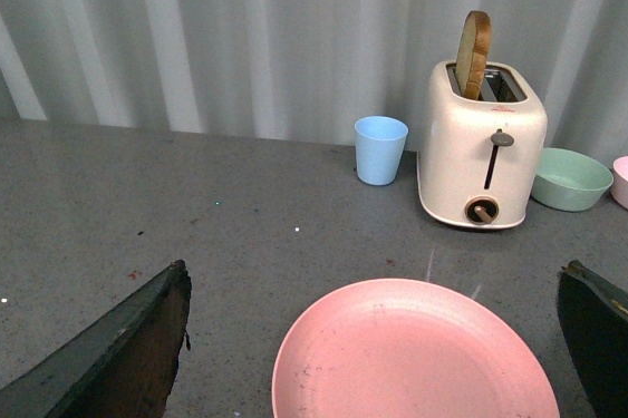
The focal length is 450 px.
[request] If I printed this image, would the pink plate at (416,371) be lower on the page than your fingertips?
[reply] yes
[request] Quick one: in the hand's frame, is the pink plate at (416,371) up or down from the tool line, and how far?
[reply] down by 27.3 cm
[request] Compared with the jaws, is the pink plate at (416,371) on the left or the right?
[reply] right
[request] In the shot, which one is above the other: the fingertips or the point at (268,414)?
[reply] the fingertips
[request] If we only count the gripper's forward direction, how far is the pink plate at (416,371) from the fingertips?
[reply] 18.1 cm
